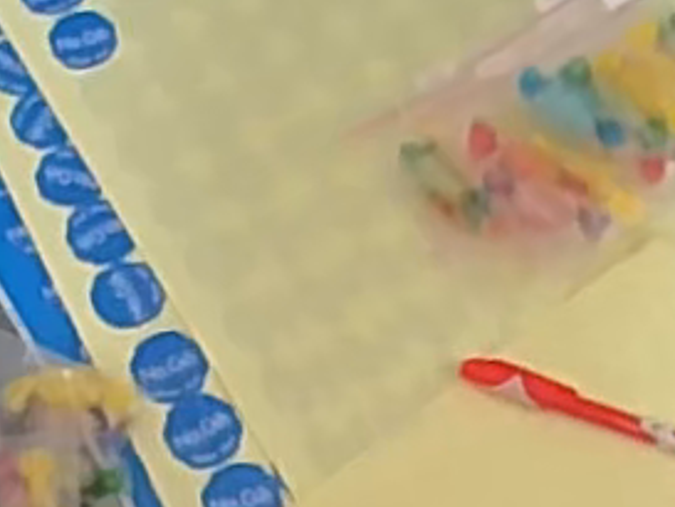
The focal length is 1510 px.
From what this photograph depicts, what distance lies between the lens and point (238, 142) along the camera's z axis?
60.5cm

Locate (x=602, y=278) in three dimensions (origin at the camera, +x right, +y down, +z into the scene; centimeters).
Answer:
(9.9, 0.9, 58.1)

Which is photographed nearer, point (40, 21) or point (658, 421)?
point (658, 421)

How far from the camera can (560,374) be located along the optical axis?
578 mm

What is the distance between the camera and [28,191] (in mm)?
585

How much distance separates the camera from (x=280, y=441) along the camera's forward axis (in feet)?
1.803

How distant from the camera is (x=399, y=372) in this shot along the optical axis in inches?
22.28

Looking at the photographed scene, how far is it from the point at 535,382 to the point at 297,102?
15.0 cm

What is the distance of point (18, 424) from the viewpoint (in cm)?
54.0

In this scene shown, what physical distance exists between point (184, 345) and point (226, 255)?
0.129 feet

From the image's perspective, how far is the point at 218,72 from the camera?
0.620 metres

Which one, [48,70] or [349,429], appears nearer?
[349,429]

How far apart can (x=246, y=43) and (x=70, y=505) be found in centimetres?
21.3

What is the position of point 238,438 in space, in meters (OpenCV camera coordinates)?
(-0.036, 0.068, 0.552)

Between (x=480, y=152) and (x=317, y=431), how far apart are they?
0.420 ft

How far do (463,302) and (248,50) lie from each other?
140mm

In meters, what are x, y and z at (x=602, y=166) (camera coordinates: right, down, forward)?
(0.100, -0.033, 0.583)

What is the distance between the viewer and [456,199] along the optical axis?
1.921 ft

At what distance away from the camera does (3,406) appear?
0.540 metres

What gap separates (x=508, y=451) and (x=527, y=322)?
0.055 metres
